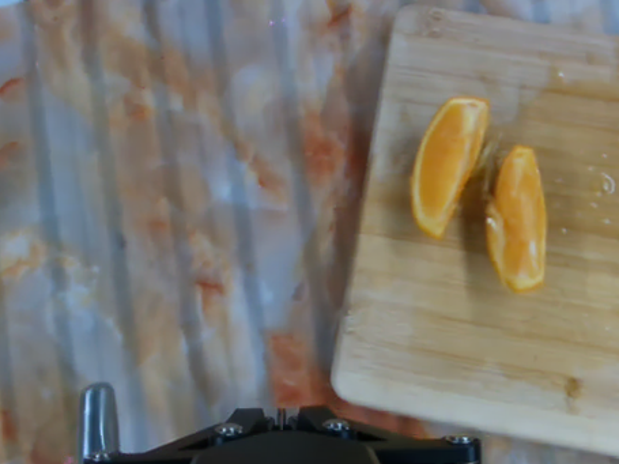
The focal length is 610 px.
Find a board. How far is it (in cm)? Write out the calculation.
Location: (572, 365)
Endpoints: (522, 436), (591, 35)
Apparent span = sqrt((591 - 522)^2 + (436 - 35)^2) = 407 px
True span ≈ 24.3 cm
Distance from the camera = focal length * true span / apparent span = 610 * 24.3 / 407 = 36.4 cm
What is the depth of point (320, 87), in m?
0.391
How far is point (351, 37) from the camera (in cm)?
39.2
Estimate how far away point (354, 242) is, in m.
0.376
